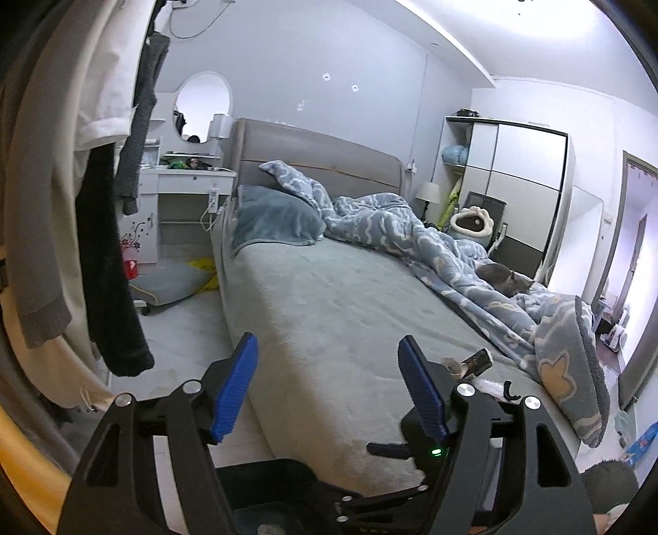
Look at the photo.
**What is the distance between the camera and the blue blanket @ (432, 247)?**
90.6 centimetres.

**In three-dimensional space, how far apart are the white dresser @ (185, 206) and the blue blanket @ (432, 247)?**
156.8 centimetres.

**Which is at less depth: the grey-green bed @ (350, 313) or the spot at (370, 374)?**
The spot at (370, 374).

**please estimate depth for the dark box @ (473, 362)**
40.2 centimetres.

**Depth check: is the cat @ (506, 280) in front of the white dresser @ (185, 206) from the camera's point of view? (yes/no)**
Yes.

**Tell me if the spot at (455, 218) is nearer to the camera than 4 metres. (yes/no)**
Yes.

